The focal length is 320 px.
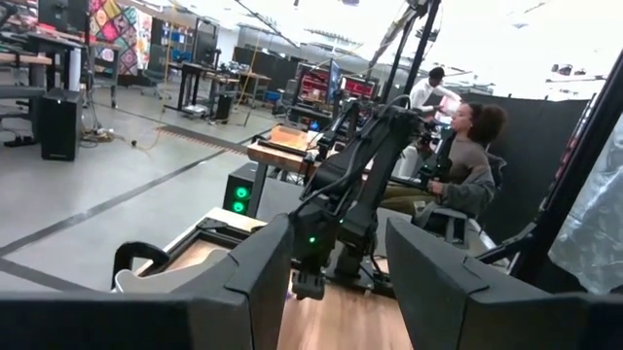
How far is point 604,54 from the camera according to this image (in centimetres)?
341.8

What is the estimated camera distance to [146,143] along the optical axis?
13.344 ft

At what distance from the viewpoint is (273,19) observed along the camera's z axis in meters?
5.177

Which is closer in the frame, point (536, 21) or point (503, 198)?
point (503, 198)

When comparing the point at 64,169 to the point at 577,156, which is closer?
the point at 577,156

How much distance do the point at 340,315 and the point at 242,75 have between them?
18.014ft

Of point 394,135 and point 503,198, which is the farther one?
point 503,198

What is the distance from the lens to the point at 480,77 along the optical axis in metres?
4.564

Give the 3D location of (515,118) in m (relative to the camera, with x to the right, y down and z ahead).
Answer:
(2.383, -0.700, 3.685)

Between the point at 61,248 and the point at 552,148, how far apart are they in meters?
4.031

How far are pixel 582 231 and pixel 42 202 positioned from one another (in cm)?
397.3

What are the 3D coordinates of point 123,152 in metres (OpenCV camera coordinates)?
(-2.175, -0.289, 3.576)

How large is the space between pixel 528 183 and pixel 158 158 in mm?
4033

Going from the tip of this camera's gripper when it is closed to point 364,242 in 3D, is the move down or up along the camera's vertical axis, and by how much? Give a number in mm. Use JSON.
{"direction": "down", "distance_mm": 124}

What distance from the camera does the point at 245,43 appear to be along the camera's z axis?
17.641 ft

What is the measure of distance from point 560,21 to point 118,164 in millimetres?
5387

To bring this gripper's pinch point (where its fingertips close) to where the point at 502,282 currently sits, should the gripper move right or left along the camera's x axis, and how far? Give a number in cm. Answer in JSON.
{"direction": "right", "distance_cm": 2.7}

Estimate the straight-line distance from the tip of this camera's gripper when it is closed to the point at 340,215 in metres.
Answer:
0.412

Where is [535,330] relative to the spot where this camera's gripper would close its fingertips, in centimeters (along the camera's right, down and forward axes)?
(2.1, 0.3, -6.6)

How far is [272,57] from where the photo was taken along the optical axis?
17.648 feet

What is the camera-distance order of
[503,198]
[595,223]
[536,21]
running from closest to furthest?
1. [595,223]
2. [503,198]
3. [536,21]

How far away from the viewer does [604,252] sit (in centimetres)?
207.8

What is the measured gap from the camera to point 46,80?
10.858 feet

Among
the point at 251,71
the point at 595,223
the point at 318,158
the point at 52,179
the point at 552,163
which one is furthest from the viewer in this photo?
the point at 251,71

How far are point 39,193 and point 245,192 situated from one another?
1.594 metres

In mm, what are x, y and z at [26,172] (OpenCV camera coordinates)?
(-2400, -40, 2608)

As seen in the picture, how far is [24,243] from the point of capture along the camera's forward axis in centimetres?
182.7
